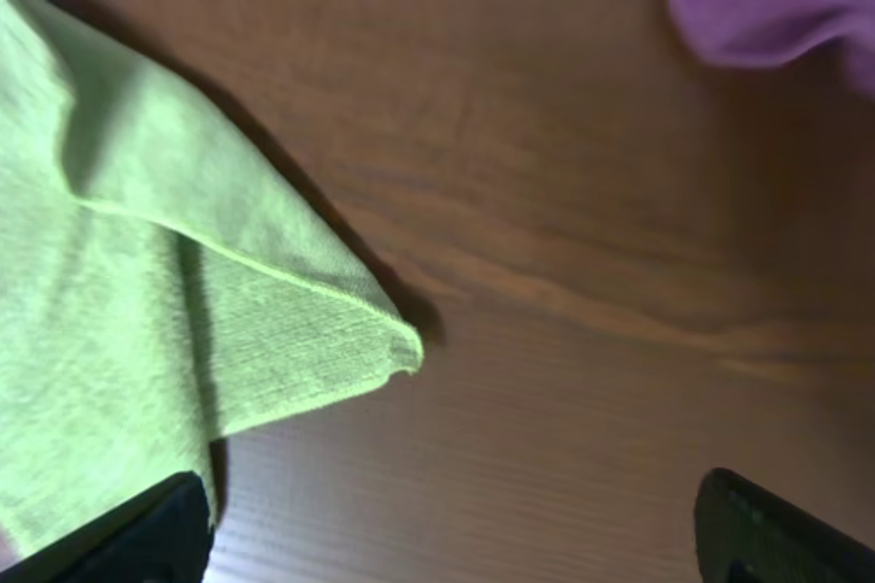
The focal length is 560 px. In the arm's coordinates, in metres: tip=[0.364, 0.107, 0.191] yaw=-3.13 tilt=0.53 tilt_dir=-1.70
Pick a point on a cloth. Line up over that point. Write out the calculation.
Cloth: pixel (144, 311)
Spot straight below the gripper: (415, 410)
Offset right in the image ≈ -0.134 m
Offset up in the image ≈ 0.050 m
Image right, in the arm's axes = (cos(yaw), sin(yaw)) = (cos(-3.13), sin(-3.13)) = (-1.000, -0.012)
Image up, in the arm's axes = (-sin(yaw), cos(yaw)) = (0.012, -1.000)
Move = offset right × image right + offset up × image up = -0.134 × (-1.000, -0.012) + 0.050 × (0.012, -1.000) = (0.135, -0.048) m
New position = tip + move = (0.364, 0.107) + (0.135, -0.048) = (0.499, 0.059) m
Distance to move = √(0.135² + (-0.048)²) = 0.143 m
Lined up before moving (within 0.02 m)? 0.143 ≥ 0.02, so no
